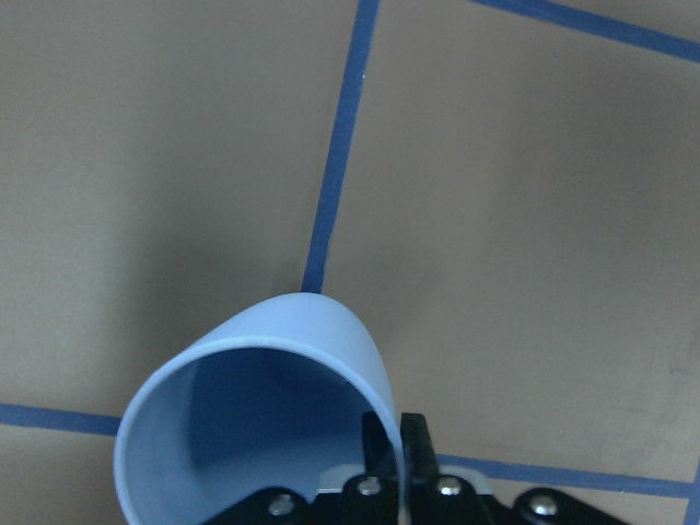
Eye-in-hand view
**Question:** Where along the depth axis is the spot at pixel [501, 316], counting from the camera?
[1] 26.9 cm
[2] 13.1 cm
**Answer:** [1]

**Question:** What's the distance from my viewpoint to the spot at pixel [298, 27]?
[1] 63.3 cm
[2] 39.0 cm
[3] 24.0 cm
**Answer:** [3]

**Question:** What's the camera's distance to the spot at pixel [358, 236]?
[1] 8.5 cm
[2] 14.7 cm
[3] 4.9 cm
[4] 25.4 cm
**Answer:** [4]

